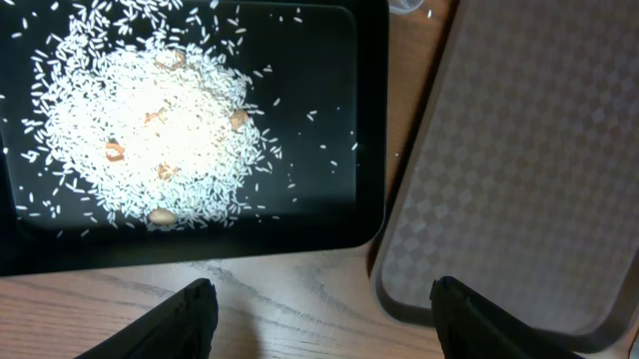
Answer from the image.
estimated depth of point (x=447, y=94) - 268 mm
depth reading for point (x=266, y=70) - 239 mm
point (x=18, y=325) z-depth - 240 mm
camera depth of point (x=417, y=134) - 268 mm
